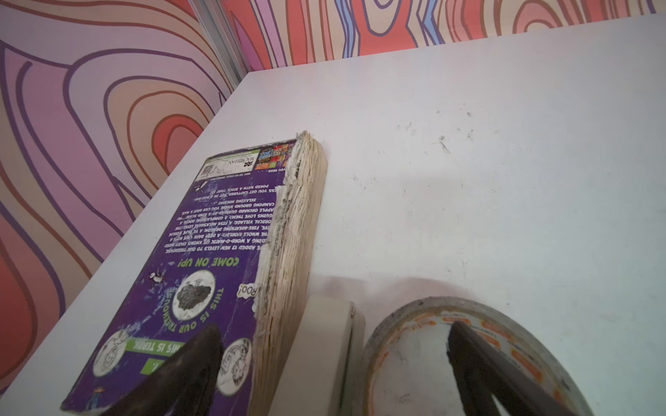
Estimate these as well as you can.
Estimate the straight-line distance from the gripper tips to the purple paperback. Roughly is fine. Tell me briefly. -> The gap is 11 centimetres.
